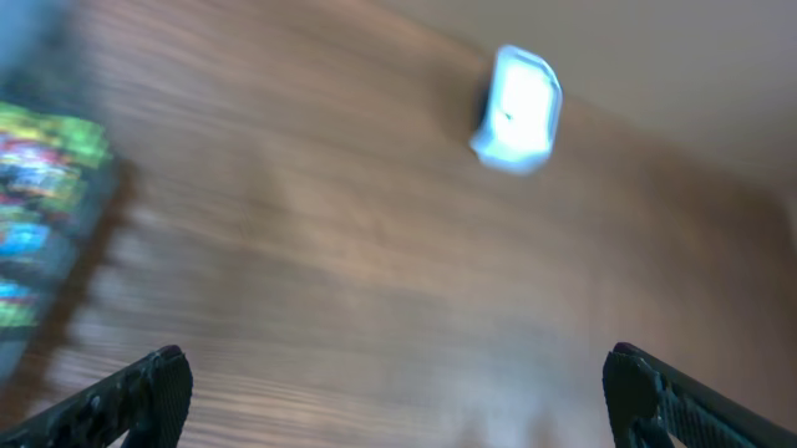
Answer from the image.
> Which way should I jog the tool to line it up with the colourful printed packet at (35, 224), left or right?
left
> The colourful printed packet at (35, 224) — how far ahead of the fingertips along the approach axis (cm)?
~20.3 centimetres
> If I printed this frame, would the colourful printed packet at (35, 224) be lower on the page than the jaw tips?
no
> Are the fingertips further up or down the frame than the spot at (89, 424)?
up
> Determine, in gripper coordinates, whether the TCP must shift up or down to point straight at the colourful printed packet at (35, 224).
down
